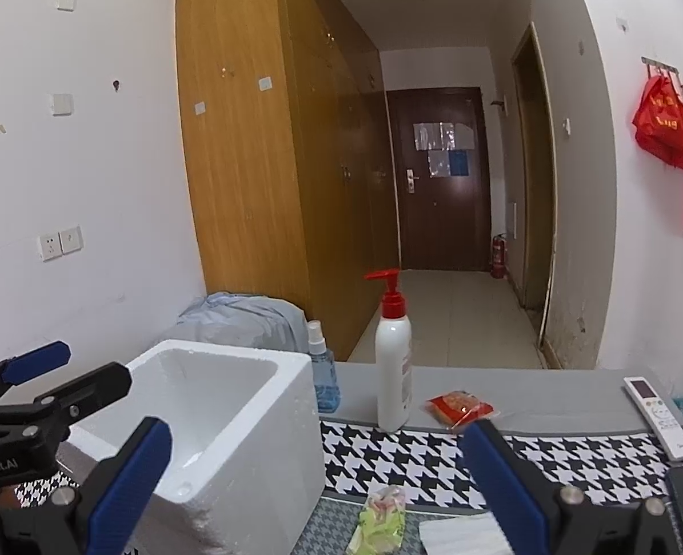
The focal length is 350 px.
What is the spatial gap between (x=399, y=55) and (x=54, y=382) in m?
4.13

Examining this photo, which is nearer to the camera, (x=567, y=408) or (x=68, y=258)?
(x=567, y=408)

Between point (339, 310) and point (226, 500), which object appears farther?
point (339, 310)

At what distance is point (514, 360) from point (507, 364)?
63 millimetres

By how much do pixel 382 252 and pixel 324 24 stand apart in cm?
195.6

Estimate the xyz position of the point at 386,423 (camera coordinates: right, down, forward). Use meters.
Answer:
(0.058, 0.178, 0.405)

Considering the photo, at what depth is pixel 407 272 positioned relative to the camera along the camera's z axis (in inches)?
153.54

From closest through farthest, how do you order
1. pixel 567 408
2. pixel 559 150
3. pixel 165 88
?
pixel 567 408 < pixel 165 88 < pixel 559 150

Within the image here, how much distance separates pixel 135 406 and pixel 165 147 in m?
1.49

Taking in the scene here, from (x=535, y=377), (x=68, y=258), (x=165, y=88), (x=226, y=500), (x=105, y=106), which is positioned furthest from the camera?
(x=165, y=88)

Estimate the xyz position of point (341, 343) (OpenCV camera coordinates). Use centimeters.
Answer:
(0.1, 38.2, 200.5)

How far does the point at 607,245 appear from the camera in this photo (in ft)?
3.52

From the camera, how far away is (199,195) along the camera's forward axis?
1592 millimetres

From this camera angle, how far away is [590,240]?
1260 millimetres

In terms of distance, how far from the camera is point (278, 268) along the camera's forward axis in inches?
62.24

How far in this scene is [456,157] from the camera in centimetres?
349.7

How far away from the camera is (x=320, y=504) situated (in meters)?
0.30

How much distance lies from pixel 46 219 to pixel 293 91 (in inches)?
44.01

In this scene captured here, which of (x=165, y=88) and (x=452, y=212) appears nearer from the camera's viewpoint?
(x=165, y=88)

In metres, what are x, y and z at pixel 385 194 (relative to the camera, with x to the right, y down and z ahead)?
(0.428, -0.804, 3.313)

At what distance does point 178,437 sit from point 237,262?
4.479 ft

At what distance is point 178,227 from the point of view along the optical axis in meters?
1.54

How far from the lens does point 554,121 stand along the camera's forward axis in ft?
5.11
